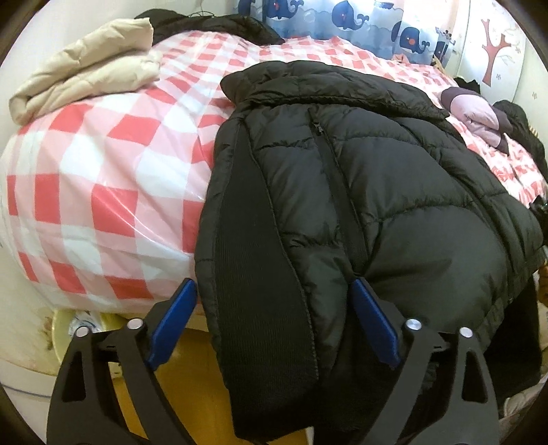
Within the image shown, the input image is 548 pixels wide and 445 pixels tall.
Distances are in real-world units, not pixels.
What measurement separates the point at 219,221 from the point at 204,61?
66.7cm

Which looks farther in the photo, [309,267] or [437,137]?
[437,137]

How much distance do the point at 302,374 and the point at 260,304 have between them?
46 millimetres

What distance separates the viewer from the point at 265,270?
0.402ft

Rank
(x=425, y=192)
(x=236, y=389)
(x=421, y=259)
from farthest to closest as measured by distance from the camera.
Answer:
(x=425, y=192) → (x=421, y=259) → (x=236, y=389)

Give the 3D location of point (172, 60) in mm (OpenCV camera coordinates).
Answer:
(-288, -483, 433)

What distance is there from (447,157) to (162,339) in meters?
0.385

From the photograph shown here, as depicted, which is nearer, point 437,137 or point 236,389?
point 236,389

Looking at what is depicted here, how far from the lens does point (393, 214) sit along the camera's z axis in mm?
149

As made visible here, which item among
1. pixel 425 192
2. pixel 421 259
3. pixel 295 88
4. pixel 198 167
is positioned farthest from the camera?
pixel 295 88

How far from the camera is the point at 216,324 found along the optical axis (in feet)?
0.345

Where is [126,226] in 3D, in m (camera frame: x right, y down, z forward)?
(-0.139, 0.001, 0.172)

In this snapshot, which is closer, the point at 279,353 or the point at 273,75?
the point at 279,353

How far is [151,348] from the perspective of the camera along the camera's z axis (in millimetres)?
61

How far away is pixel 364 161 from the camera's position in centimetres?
18.2

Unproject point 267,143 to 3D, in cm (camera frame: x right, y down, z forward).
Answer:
(-0.3, -8.3, 20.3)

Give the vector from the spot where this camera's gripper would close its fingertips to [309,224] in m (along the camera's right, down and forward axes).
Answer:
(0.026, -0.036, 0.012)

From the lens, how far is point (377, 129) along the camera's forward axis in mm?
229

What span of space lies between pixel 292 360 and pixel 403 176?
183 mm

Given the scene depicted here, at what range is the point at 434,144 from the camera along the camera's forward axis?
24.5 centimetres

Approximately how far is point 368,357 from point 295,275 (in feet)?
0.227

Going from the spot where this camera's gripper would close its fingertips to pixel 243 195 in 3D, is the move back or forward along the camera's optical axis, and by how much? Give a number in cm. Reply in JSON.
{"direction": "forward", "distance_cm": 2.8}

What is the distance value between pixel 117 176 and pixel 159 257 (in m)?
0.096

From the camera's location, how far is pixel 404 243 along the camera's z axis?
0.133 metres

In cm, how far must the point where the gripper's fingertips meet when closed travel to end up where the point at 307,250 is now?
3.0

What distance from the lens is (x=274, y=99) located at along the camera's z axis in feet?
0.872

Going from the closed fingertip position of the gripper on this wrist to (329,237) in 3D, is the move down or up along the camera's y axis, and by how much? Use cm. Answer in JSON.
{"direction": "up", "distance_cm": 2.7}
